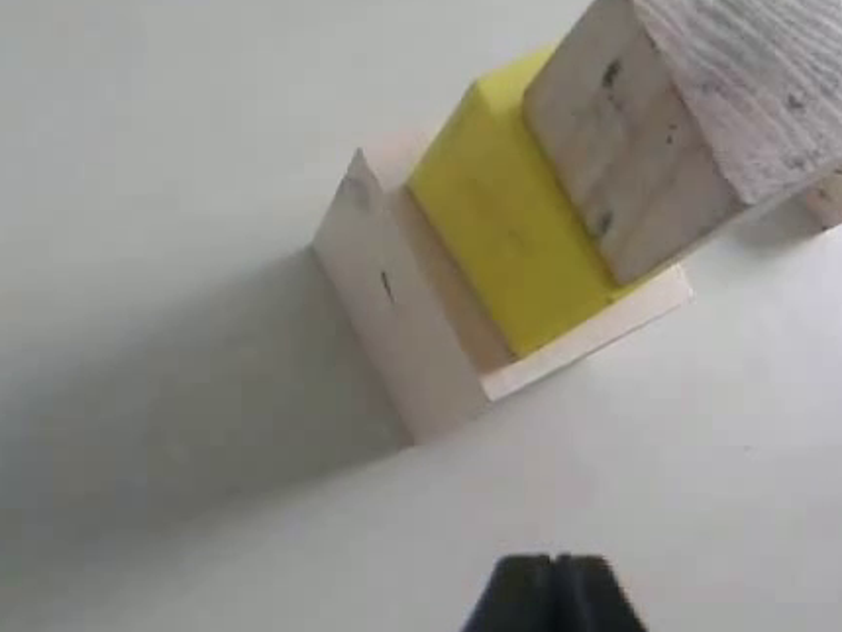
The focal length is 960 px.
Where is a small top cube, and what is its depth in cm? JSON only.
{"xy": [715, 85], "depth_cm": 17.6}
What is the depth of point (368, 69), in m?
0.363
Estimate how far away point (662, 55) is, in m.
0.174
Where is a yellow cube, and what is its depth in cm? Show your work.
Position in the image: (483, 183)
Endpoints: (467, 90), (575, 325)
Apparent size = √((575 − 467)² + (325 − 90)²) = 259 px
Physical size ≈ 6.0 cm
Distance = focal length × physical size ÷ apparent size = 960 × 6.0 ÷ 259 = 22.2 cm
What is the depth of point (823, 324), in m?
0.420
